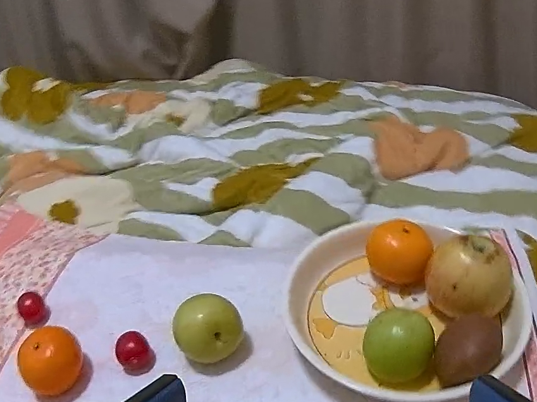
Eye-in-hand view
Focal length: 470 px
1. If the fingers spread to 0.1m, is the green apple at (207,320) too wide for them?
No
2. To place the plate at (329,275) at the kiwi, would a person move it down or up in the picture?
Down
3. The plate at (329,275) is the target. Which way does the green apple have to move in the image to reach it, right or left?
Right
